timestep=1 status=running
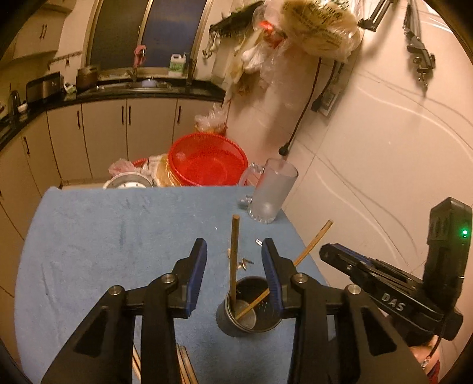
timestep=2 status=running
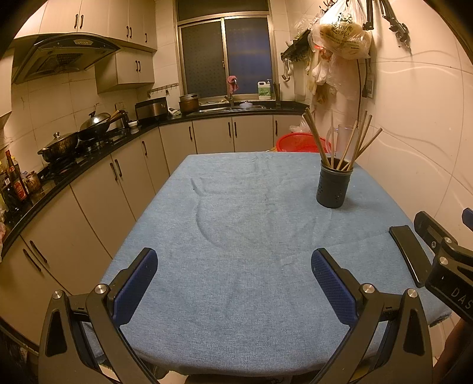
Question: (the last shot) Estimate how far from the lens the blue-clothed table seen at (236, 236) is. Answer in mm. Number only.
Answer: 342

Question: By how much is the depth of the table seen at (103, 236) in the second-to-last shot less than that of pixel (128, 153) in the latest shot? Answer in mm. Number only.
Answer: 848

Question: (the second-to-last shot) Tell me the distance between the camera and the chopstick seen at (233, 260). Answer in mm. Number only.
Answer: 173

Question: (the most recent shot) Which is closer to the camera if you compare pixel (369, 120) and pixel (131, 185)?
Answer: pixel (369, 120)

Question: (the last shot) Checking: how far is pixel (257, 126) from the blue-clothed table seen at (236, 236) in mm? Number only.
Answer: 1391

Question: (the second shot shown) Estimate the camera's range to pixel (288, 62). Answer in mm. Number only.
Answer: 1498

